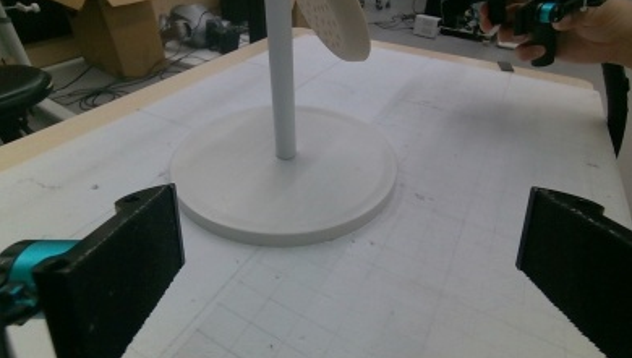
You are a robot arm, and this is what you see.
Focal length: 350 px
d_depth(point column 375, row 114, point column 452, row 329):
22.3 cm.
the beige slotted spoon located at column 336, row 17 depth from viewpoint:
25.1 cm.
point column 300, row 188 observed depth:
29.8 cm.
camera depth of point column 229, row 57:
59.0 cm.
